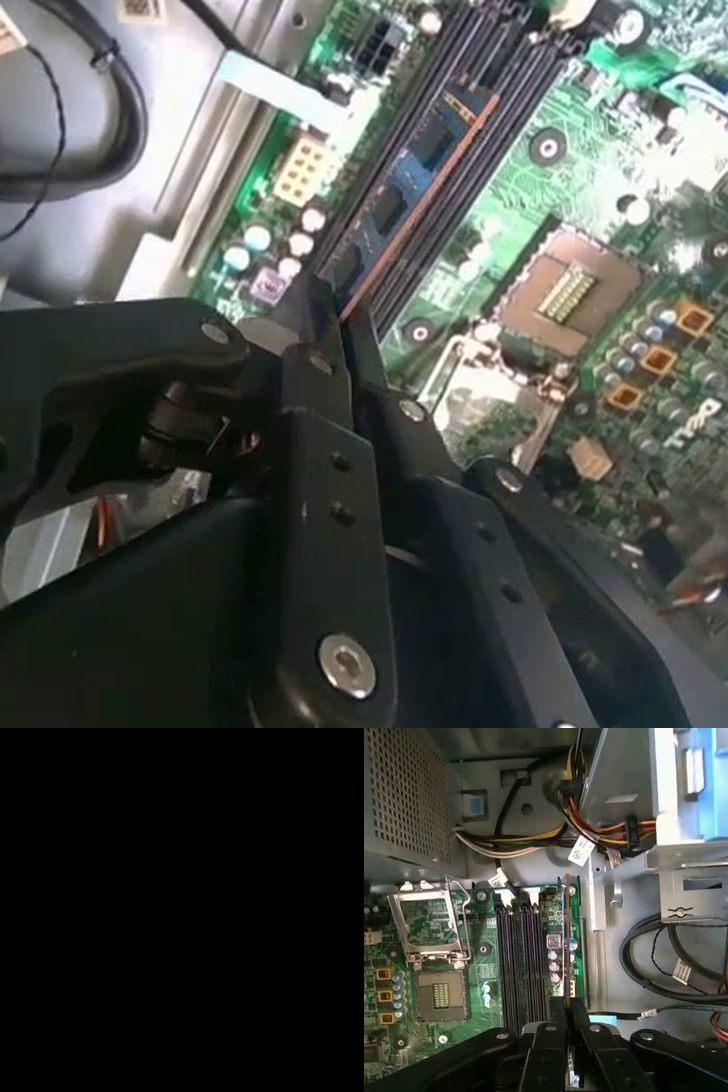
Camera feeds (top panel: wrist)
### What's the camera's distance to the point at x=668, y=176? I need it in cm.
23.6 cm.

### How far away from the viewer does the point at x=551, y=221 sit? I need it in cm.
24.0 cm.

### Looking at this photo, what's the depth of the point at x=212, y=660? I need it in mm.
66 mm.

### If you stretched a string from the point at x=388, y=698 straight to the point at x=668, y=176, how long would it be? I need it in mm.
218 mm.

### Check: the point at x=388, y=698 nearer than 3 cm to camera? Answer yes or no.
No.

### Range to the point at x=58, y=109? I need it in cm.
21.5 cm.

